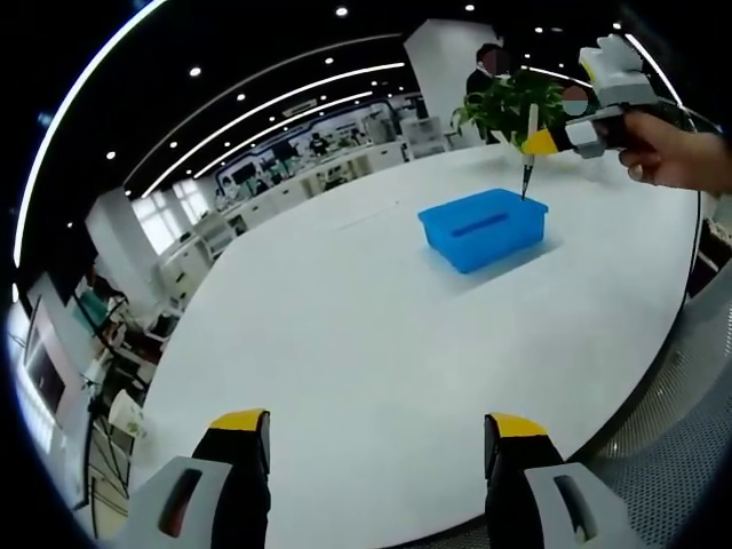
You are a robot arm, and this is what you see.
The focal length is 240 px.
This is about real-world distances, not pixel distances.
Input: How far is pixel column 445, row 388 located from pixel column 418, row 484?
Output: 84 mm.
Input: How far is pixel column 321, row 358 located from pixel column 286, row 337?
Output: 78 mm.
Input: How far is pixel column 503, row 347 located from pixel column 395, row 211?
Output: 421 mm.
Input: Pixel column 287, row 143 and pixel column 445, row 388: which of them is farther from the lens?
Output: Pixel column 287, row 143.
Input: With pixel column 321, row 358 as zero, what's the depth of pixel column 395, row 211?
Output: 272 mm.
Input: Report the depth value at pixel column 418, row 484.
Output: 134 mm.
